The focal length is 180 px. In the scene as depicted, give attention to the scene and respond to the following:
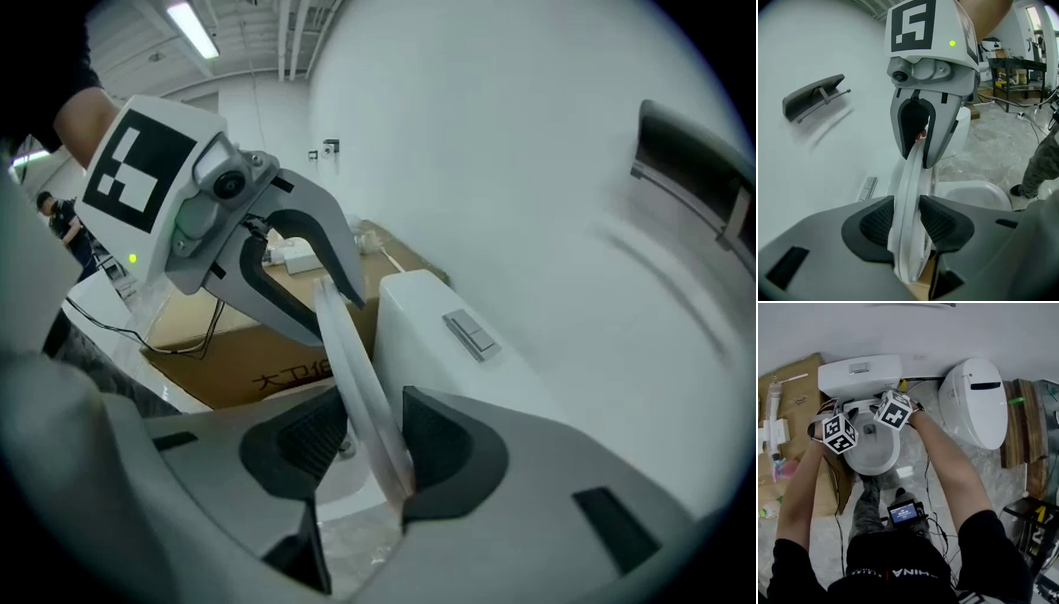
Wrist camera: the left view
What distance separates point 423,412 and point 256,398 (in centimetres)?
63.5

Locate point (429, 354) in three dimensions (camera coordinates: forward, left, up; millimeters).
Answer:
(226, -68, -72)

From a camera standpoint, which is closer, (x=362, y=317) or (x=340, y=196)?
(x=362, y=317)

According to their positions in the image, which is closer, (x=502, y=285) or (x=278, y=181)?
(x=278, y=181)

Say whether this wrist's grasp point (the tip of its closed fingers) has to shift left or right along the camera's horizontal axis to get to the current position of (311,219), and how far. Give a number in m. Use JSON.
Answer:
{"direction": "left", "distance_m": 0.038}

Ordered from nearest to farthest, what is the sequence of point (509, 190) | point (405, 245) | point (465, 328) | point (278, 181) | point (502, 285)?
1. point (278, 181)
2. point (465, 328)
3. point (509, 190)
4. point (502, 285)
5. point (405, 245)

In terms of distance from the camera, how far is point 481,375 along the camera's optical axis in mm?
195

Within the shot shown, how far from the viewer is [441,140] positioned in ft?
1.238

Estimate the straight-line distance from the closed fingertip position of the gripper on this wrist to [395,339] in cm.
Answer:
21.3

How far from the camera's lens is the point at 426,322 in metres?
0.260

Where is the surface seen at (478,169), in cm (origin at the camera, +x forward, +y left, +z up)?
(32.1, -23.1, 29.8)

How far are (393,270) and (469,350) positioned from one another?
355mm

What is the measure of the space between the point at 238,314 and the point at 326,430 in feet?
1.318

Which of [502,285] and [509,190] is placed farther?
[502,285]

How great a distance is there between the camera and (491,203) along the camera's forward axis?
32.4cm

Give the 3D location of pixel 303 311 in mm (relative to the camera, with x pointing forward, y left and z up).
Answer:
(125, 55, -9)

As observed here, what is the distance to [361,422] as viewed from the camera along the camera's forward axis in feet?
0.270

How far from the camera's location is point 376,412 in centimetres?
8.9

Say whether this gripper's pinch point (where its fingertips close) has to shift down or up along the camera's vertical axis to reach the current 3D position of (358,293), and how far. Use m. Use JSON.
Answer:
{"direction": "up", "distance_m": 0.057}

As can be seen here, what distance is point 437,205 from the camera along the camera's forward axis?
470 millimetres

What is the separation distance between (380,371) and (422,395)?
36.3 centimetres

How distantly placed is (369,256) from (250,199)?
51.1 centimetres

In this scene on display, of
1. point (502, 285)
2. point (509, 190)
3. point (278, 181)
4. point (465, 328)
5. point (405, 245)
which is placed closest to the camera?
point (278, 181)

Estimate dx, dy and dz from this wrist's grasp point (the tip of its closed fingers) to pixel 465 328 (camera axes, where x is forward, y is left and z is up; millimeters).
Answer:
(135, -133, 11)

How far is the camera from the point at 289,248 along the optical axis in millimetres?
505

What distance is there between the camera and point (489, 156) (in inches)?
11.32

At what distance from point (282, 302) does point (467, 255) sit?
44.4cm
